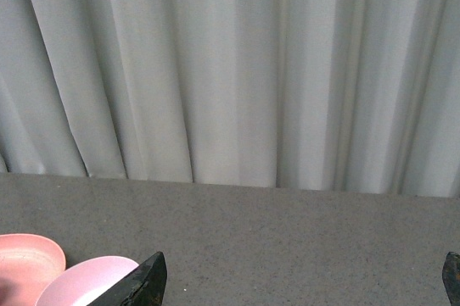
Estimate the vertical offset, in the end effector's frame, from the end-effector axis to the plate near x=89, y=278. It's 256 mm down.
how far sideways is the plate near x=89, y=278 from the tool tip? Approximately 245 mm to the left.
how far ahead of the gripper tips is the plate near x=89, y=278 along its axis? Approx. 241 mm.
